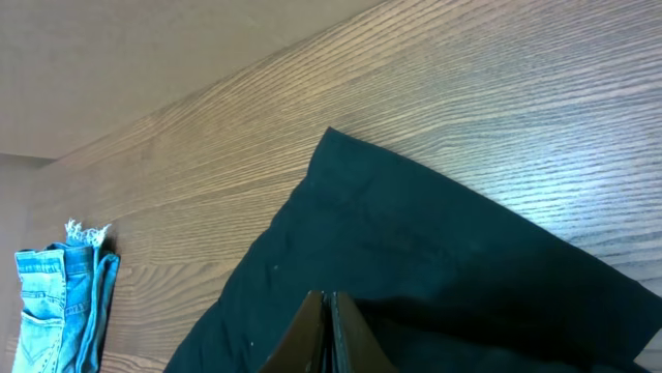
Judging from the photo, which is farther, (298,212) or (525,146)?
(298,212)

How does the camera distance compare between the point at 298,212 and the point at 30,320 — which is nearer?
the point at 298,212

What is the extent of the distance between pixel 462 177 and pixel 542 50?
0.117m

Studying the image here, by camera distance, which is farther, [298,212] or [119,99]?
[119,99]

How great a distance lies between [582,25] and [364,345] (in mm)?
307

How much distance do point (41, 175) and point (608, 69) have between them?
103.6 centimetres

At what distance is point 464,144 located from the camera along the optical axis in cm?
28.3

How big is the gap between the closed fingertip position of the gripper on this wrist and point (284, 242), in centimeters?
26.4

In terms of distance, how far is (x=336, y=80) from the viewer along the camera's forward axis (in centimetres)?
36.8

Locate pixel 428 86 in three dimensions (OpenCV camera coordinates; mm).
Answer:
(93, -91, 310)

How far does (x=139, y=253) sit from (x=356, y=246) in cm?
37.9

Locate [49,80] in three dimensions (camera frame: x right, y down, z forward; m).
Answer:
(-0.375, -0.141, 0.447)

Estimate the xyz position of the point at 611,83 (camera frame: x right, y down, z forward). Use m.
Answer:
(0.202, -0.072, 0.237)

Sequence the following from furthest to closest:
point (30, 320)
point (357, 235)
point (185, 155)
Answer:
point (30, 320), point (185, 155), point (357, 235)

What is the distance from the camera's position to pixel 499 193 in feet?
0.863

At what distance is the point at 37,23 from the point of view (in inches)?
13.54

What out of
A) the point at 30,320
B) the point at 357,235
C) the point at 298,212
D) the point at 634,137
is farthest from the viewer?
the point at 30,320

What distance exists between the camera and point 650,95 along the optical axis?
22.4cm

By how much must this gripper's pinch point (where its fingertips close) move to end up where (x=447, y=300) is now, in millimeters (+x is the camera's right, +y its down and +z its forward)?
(90, 52, 156)

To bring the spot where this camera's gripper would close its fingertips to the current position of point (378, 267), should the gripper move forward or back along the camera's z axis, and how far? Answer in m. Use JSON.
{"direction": "forward", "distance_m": 0.198}

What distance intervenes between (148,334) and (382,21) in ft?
1.646

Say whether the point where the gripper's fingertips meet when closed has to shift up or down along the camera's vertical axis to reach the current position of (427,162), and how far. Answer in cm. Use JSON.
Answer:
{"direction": "up", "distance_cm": 5.5}

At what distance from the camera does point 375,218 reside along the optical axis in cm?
30.6

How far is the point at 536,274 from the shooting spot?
225mm

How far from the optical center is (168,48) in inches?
15.76

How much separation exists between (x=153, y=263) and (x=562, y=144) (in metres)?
0.514

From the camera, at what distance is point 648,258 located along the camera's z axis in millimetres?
211
